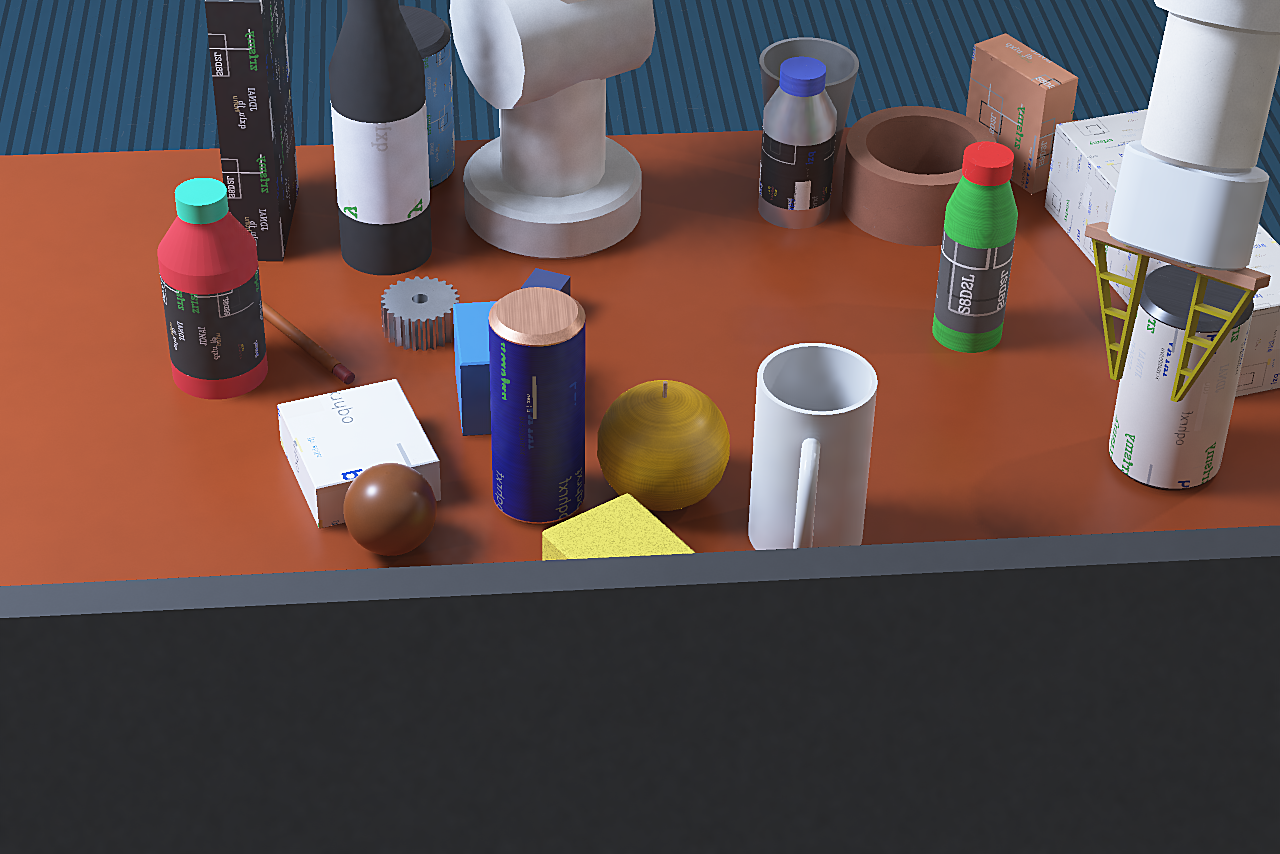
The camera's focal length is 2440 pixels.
Query: The box near (352, 443) — depth?
Result: 140 cm
Query: The ball near (390, 509) — depth?
Result: 134 cm
Query: The can near (1144, 407) — depth?
Result: 140 cm
